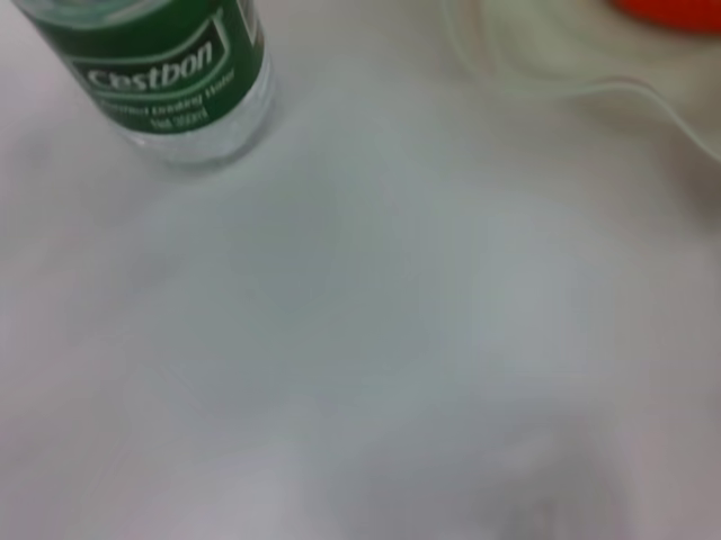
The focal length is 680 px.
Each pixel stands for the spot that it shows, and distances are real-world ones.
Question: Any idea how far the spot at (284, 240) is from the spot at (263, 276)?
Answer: 0.6 inches.

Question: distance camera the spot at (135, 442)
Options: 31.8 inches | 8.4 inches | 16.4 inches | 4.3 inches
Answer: 8.4 inches

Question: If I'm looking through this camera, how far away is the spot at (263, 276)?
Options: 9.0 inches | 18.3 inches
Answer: 9.0 inches

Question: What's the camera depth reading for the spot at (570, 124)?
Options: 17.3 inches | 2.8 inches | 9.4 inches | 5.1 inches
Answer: 9.4 inches

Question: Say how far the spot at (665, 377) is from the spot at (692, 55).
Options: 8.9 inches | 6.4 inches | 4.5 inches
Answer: 4.5 inches

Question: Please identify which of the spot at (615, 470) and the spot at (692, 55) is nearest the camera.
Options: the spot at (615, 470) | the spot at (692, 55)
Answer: the spot at (615, 470)

